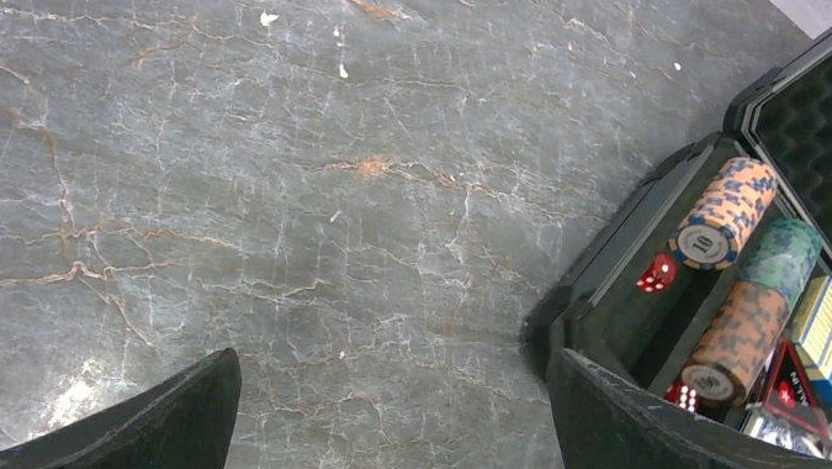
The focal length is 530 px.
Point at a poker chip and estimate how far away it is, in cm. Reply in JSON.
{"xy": [713, 233], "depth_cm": 30.3}
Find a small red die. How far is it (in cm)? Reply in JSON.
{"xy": [658, 277], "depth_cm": 29.9}
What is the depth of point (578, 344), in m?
0.27
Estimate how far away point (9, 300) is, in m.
0.21
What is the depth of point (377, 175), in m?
0.29
